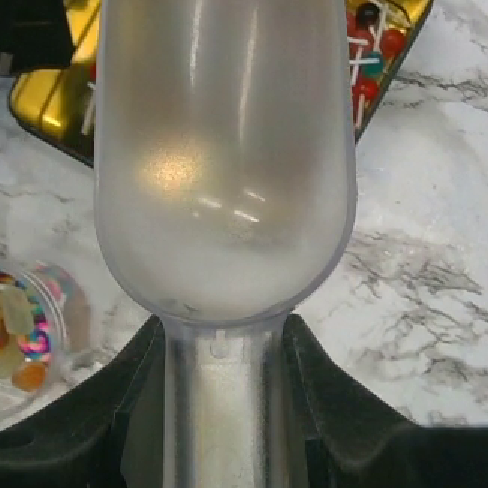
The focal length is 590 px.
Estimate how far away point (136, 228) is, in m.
0.123
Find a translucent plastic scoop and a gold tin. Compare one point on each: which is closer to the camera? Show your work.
Translucent plastic scoop: pixel (226, 139), depth: about 12.3 cm
Gold tin: pixel (50, 99), depth: about 31.0 cm
Comparison: 12.3 < 31.0
Answer: translucent plastic scoop
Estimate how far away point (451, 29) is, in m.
0.356
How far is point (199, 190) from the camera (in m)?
0.123
